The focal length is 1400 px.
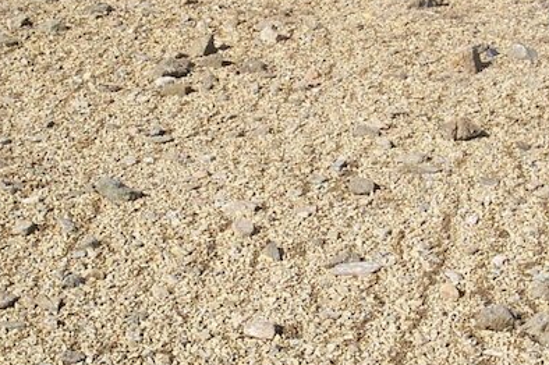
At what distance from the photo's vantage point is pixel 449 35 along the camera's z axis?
6070mm

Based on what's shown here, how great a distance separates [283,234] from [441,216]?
519 mm

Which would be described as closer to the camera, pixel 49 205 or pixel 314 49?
pixel 49 205

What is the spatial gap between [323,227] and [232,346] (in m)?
0.75

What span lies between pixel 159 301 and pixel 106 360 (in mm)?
330

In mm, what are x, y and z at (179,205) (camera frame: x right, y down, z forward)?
(-314, 76, 4610)

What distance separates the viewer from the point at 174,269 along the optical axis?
4.21 metres

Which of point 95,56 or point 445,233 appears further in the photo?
point 95,56

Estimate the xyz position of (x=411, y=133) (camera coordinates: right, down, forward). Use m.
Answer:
(0.50, -0.18, 5.11)

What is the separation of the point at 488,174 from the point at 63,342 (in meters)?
1.68

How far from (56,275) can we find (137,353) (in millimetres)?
515

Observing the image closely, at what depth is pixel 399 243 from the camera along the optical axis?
4.34 m

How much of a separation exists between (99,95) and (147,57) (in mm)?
466

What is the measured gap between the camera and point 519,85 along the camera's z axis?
5.52m

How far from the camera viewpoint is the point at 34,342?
12.6ft

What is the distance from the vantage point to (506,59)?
5790mm

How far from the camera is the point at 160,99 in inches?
216

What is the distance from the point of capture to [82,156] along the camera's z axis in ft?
16.4

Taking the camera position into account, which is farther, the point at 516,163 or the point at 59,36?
the point at 59,36

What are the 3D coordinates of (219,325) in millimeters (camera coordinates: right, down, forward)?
(-154, 400, 3917)

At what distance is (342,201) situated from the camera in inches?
182
